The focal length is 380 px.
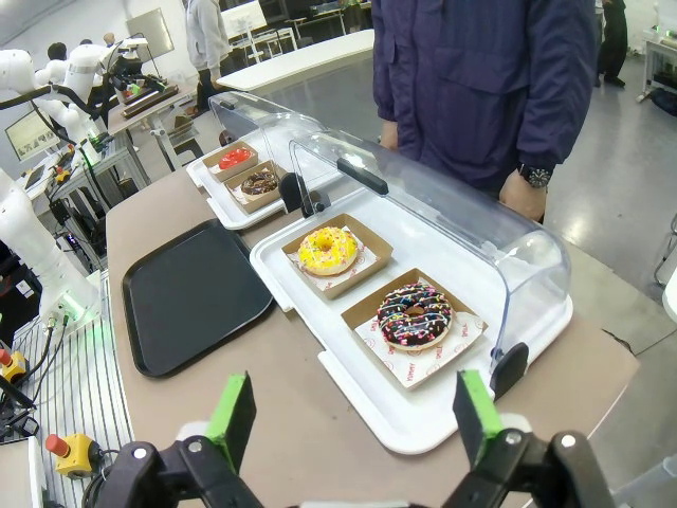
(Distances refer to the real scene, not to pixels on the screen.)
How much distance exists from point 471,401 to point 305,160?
1.885ft

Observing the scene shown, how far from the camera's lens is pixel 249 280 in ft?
2.085

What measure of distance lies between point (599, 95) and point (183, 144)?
137.37 inches

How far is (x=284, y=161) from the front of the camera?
2.596ft

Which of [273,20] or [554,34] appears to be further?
[273,20]

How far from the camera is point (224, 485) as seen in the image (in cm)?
8.0

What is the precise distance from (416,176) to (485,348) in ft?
0.725

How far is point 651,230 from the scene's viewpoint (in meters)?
1.458

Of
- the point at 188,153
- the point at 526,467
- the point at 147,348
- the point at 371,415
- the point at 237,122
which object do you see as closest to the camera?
the point at 526,467

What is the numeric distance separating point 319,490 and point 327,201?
19.10 inches

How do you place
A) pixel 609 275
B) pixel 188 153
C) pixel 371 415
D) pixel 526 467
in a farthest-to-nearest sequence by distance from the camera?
pixel 188 153 > pixel 609 275 > pixel 371 415 > pixel 526 467

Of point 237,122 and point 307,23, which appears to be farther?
point 307,23

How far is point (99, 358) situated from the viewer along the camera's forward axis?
0.754 m

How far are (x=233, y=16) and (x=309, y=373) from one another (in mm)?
4024

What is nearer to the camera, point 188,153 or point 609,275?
point 609,275

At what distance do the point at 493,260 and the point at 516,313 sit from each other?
6.1 centimetres

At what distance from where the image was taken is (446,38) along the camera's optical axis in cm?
58.0

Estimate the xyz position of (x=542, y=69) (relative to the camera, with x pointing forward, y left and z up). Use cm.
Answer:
(49.7, -32.6, 30.9)

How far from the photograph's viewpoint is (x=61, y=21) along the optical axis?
12.357ft

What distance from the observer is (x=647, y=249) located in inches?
54.62

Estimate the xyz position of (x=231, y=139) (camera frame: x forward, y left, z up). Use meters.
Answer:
(1.069, 0.322, 0.366)

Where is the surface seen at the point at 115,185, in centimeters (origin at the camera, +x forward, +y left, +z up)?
(222.4, 149.6, 51.0)

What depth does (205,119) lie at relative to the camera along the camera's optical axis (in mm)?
3361
